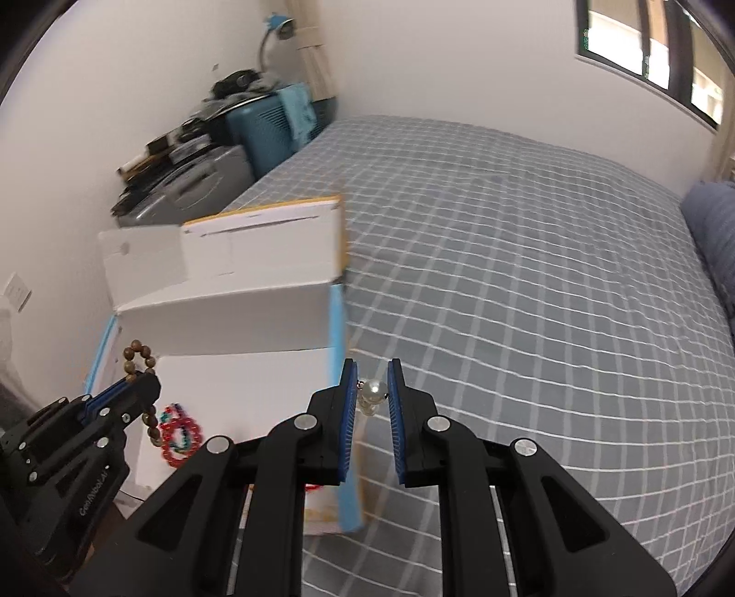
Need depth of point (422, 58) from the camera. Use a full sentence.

The photo places point (422, 58) at a depth of 75.2 cm.

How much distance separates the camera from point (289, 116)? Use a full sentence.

The depth of point (289, 116) is 82.5 cm.

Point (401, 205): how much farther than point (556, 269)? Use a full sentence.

Relative to the camera, point (401, 205) is deeper than point (556, 269) by 17.0 cm.

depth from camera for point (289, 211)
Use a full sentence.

Point (289, 211) sits 47.6 cm from the camera.

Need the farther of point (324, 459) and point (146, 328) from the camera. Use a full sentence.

From the camera's viewpoint, the farther of point (324, 459) and point (146, 328) is point (146, 328).

